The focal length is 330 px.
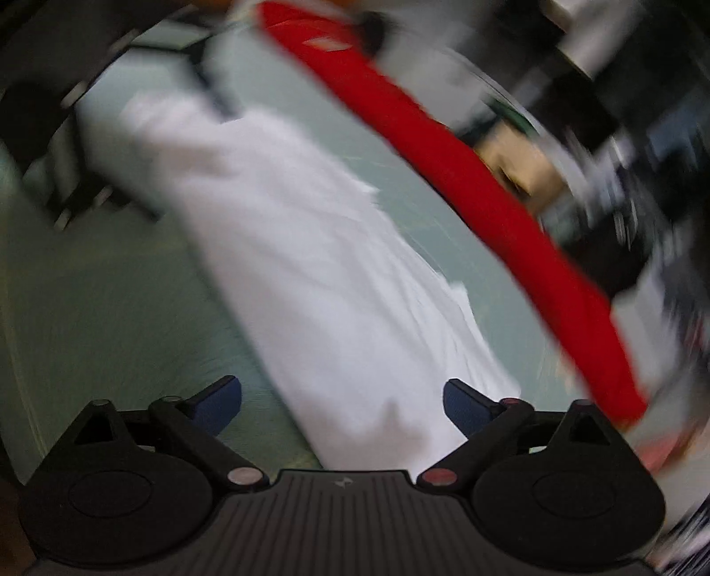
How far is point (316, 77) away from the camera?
2.321 ft

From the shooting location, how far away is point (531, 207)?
1.54 m

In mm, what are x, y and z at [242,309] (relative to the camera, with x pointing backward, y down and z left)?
(-193, 2, 62)

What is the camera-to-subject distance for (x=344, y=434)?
0.18 m

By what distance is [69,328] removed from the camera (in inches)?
4.78

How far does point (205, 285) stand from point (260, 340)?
49 mm

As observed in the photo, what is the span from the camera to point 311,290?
0.23 metres

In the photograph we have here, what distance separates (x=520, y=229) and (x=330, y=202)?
48.1 centimetres

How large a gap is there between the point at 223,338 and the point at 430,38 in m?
2.78

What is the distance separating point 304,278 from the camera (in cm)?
23.8

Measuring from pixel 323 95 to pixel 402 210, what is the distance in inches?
18.46

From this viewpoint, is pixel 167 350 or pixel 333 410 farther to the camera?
pixel 333 410

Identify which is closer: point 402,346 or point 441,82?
point 402,346

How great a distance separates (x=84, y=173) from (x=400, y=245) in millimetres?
334

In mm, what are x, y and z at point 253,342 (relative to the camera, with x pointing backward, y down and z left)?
(-185, 21, 52)

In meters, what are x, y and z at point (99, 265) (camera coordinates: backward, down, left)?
(-0.150, -0.023, 0.141)

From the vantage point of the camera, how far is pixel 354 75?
0.71m

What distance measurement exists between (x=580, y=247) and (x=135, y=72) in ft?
5.06

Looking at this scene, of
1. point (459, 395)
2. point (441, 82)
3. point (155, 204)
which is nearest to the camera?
point (459, 395)

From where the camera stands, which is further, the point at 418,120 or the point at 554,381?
the point at 418,120

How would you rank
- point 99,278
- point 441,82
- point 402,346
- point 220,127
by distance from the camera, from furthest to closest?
point 441,82
point 220,127
point 402,346
point 99,278

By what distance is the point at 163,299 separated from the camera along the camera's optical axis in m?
0.17

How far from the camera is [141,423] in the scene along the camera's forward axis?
77 mm
